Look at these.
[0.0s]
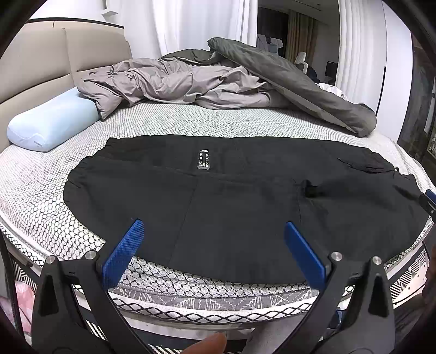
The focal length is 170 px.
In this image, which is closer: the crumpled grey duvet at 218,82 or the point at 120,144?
point at 120,144
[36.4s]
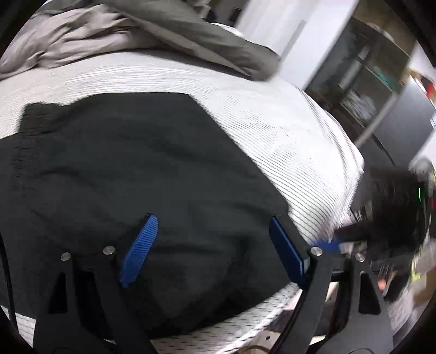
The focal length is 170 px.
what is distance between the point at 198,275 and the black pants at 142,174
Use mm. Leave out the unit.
112
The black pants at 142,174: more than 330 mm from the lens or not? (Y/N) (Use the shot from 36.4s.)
N
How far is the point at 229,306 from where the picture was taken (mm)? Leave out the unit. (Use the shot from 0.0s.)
129
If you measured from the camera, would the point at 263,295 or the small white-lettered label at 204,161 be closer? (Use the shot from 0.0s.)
point at 263,295
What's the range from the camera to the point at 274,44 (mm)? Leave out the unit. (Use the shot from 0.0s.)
2709
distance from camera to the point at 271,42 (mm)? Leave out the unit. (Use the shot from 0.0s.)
2739
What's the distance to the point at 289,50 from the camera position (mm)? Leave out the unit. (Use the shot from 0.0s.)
2817
